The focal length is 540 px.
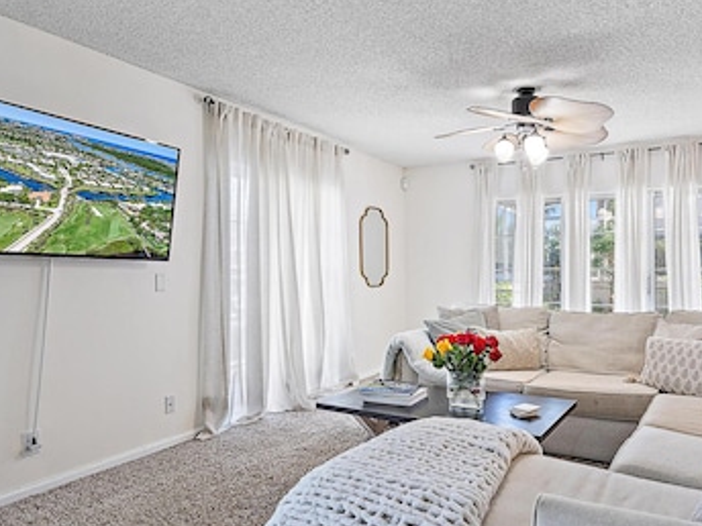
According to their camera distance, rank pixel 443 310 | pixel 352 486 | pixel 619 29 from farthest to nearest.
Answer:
pixel 443 310 → pixel 619 29 → pixel 352 486

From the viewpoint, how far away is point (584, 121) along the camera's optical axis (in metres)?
3.05

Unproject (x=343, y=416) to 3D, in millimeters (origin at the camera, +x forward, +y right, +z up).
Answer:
(4201, -23, -1187)

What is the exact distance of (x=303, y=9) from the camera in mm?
2649

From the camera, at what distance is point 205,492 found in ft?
9.52

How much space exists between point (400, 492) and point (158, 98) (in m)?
3.10

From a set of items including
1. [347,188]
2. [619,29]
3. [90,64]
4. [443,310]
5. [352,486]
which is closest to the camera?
[352,486]

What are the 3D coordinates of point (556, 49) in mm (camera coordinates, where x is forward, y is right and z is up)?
(2907, 1154, 1186)

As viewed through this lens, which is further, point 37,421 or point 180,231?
point 180,231

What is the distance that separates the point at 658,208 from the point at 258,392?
12.7 feet

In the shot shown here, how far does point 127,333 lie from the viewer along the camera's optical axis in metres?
3.53

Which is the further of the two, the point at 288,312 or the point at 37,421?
the point at 288,312

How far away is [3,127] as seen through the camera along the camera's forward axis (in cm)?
279

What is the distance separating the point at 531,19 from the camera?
2.59 meters

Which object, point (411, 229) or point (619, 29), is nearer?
point (619, 29)

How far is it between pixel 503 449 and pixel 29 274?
8.45 ft

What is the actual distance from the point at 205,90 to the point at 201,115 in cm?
17

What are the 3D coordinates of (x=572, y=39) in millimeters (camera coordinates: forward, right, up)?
(2771, 1191, 1190)

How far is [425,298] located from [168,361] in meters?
3.09

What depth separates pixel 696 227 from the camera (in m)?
4.49

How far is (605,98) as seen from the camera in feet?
12.0

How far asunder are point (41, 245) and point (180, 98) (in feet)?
4.57

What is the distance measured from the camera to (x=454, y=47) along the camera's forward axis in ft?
9.70
